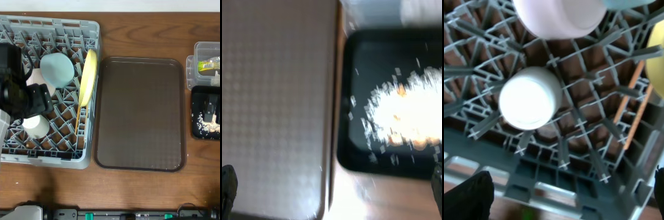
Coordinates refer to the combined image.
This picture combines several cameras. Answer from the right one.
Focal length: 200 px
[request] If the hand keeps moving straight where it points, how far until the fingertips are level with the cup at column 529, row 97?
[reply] 10.8 cm along the approach axis.
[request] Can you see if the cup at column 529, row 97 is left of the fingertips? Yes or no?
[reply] yes
